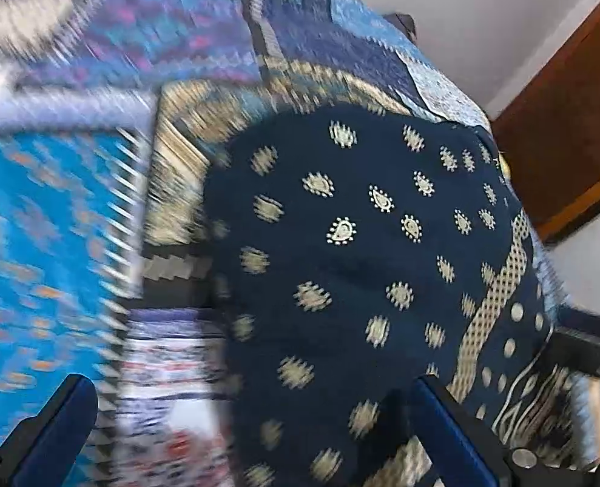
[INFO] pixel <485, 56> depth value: 67.5 inches
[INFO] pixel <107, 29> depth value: 12.0 inches
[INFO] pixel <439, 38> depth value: 62.4 inches
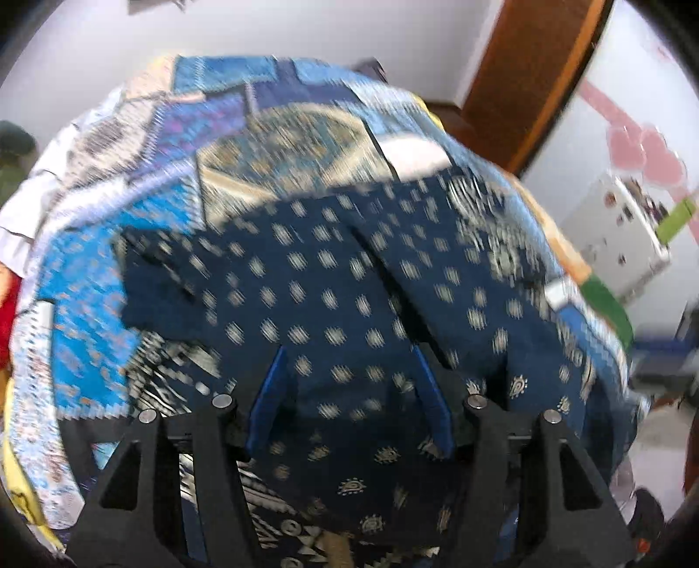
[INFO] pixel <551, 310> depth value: 9.0 inches
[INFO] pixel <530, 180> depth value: 43.5 inches
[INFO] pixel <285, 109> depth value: 13.2 inches
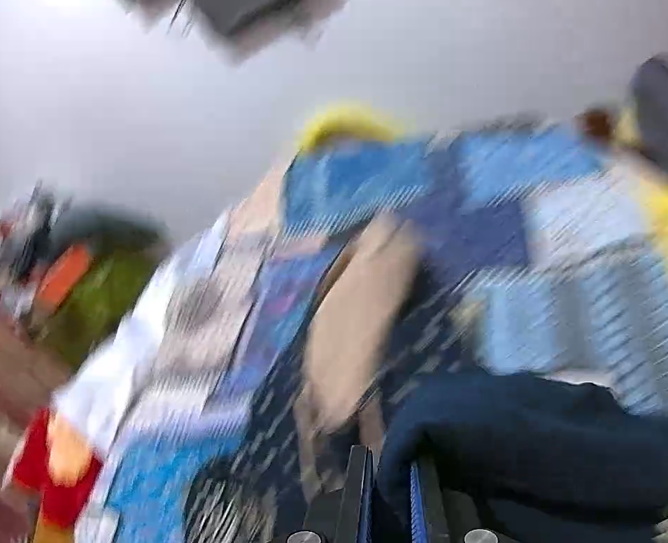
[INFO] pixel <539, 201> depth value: 17.9 inches
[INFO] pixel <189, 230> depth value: 70.6 inches
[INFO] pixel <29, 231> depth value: 57.9 inches
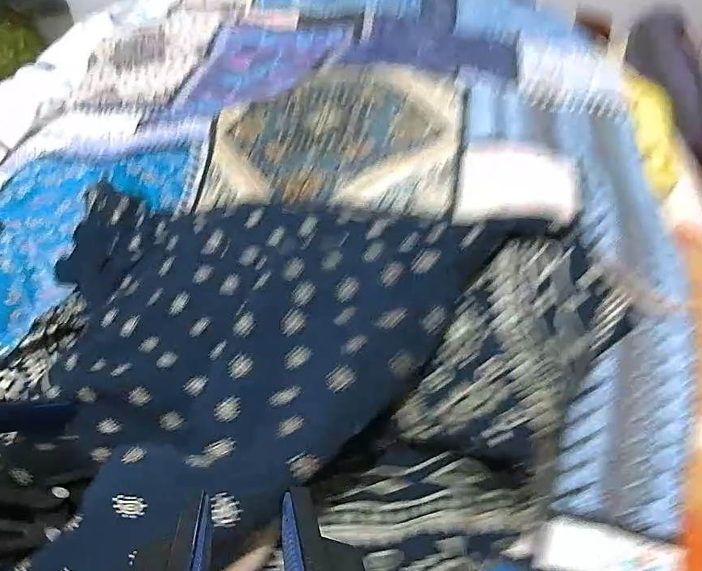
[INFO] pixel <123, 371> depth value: 11.3 inches
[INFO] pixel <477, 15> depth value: 24.8 inches
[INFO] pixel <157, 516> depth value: 7.0 inches
